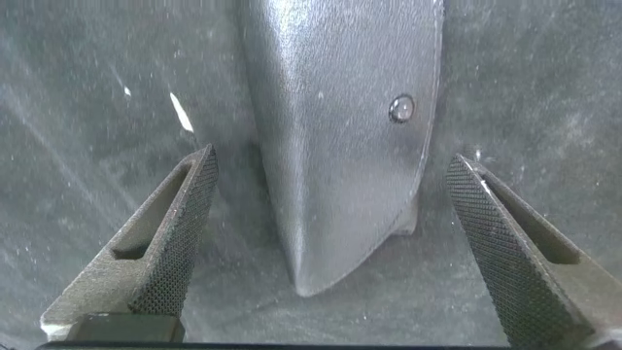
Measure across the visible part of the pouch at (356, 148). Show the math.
Physical size ≈ 6.3 cm
Opposite edges: (260, 148), (428, 148)
Size in pixels = 428 - 260 = 168 px
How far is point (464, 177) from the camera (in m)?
0.114
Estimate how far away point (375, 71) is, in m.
0.100
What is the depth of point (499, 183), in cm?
10.5
